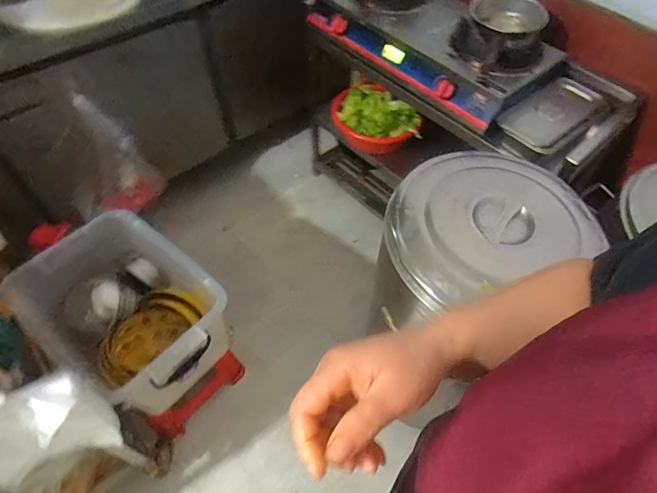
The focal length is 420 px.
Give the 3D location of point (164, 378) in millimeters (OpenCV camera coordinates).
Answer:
(-349, 284, 946)

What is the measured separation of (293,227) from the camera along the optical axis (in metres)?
1.794

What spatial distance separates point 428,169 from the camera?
34.27 inches

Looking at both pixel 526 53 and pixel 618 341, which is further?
pixel 526 53

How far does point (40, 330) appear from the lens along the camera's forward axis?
1.068 meters

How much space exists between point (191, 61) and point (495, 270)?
145.5 centimetres

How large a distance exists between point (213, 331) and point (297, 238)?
0.827 metres

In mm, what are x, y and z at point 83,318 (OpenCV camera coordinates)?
(-609, 181, 1117)

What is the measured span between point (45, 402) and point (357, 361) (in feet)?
2.002

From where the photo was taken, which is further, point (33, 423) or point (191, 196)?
point (191, 196)

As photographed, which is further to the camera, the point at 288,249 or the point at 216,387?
the point at 288,249

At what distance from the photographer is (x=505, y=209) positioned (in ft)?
2.605

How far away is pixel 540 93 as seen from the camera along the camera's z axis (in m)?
1.098

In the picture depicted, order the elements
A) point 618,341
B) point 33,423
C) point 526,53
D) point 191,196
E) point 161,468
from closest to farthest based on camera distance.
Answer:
point 618,341 → point 33,423 → point 526,53 → point 161,468 → point 191,196

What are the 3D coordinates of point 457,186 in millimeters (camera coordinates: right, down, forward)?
(259, -120, 828)

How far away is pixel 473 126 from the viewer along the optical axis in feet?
3.548

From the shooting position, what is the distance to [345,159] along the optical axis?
6.057ft

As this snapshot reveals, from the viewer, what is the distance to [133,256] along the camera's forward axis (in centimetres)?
116.6

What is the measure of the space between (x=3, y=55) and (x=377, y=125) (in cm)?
107.8

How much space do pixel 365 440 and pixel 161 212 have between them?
151.8 cm

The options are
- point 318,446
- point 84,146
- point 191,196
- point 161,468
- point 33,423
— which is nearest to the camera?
point 318,446

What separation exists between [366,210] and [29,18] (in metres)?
1.240

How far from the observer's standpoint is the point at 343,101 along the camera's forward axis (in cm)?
148.5
